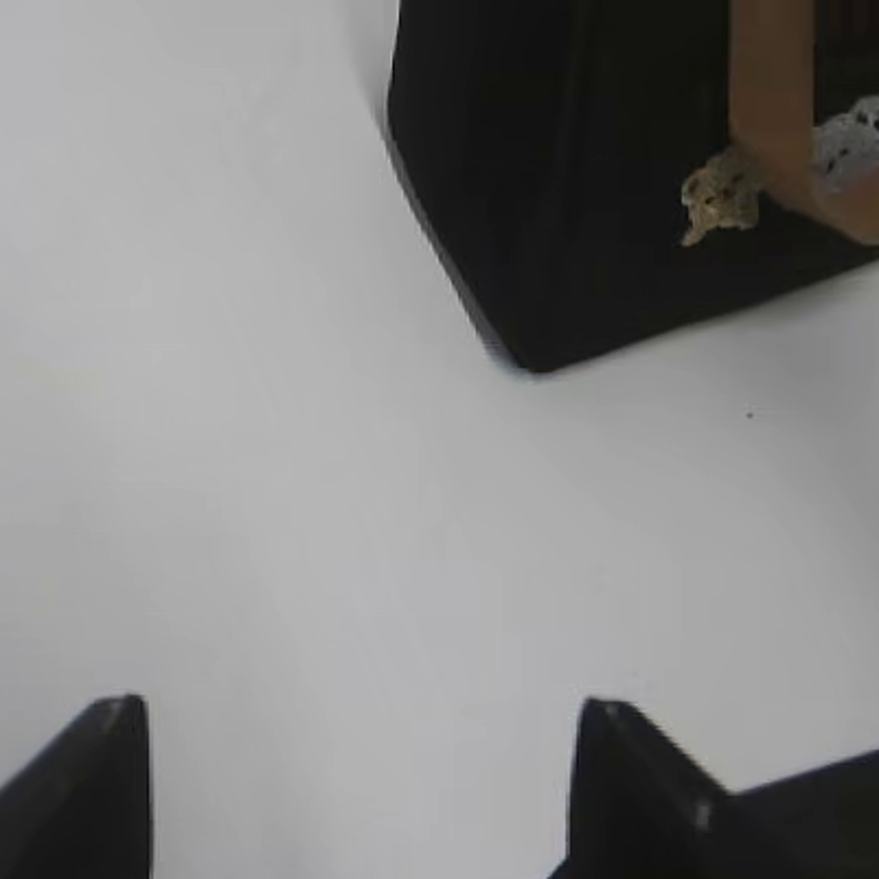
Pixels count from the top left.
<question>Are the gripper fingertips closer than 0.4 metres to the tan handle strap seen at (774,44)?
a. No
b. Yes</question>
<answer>b. Yes</answer>
